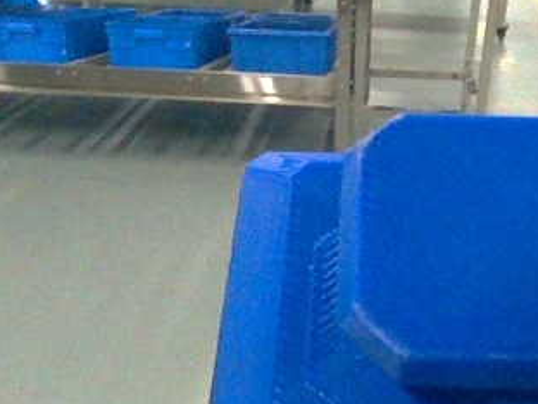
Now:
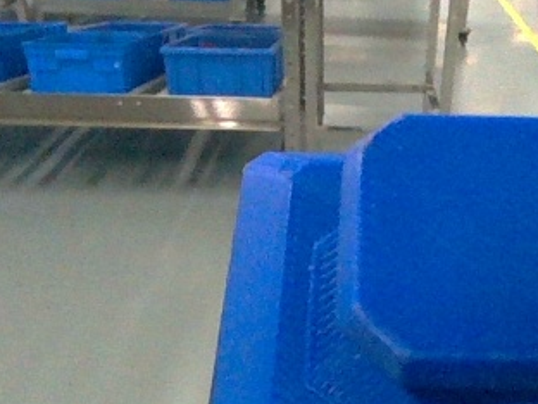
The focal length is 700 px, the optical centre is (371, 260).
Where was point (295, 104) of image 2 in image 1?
[345, 84]
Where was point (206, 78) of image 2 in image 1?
[267, 57]
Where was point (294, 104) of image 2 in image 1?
[344, 84]
